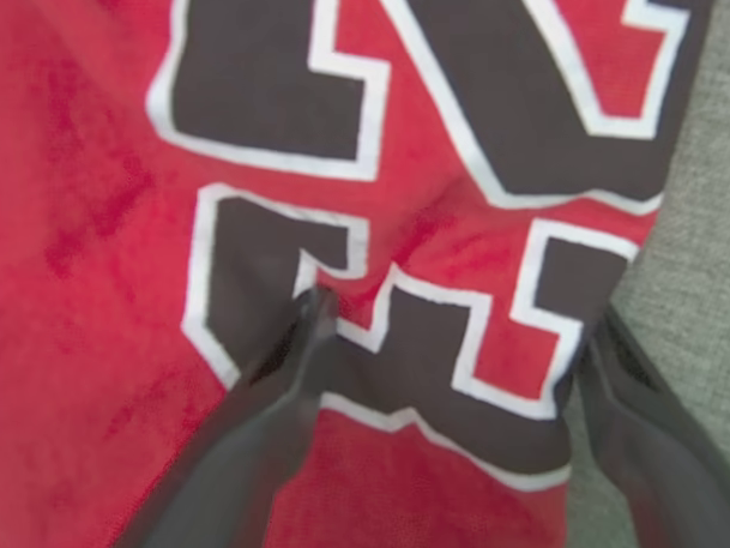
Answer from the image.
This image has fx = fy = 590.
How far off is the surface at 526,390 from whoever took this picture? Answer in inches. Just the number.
3.5
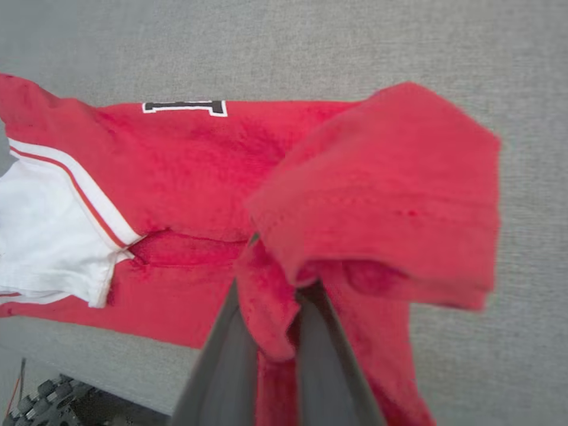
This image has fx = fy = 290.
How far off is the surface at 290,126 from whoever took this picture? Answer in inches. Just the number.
6.5
